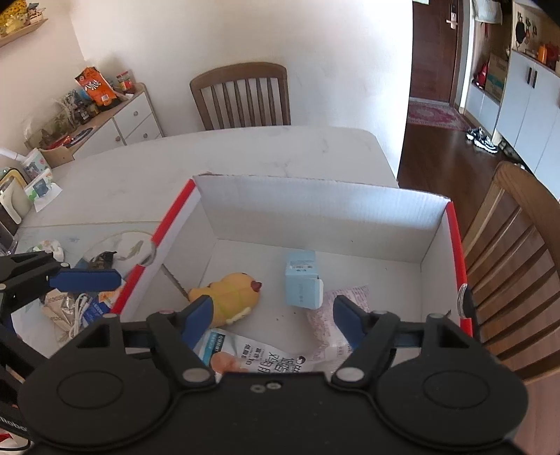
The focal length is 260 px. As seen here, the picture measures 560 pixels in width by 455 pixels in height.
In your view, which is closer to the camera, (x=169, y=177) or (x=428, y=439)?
(x=428, y=439)

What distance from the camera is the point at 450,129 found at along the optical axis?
1853 millimetres

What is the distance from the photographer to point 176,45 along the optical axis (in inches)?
35.17

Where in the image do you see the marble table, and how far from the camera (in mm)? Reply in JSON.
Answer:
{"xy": [244, 153], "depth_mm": 498}

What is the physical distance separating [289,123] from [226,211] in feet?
3.127

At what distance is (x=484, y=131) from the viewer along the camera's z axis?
5.487 ft

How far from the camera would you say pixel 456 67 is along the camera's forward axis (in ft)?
5.850

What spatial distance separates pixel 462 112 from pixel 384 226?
290.9 centimetres

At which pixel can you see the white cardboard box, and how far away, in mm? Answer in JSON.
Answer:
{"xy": [315, 206], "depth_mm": 270}

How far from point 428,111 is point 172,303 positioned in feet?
9.203

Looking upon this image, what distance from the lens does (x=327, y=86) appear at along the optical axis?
101.3 cm

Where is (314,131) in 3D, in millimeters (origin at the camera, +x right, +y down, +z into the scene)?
(86, -234, 520)

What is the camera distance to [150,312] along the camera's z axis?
0.756 ft

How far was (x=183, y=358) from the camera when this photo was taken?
0.205 ft

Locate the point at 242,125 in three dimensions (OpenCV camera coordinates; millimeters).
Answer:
(-159, -565, 1194)

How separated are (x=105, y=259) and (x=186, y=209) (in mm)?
192

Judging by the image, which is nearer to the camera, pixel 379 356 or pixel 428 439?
pixel 428 439

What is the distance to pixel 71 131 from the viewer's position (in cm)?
88.4

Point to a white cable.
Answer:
(79, 310)

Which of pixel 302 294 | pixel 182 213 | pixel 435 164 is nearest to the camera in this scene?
pixel 302 294
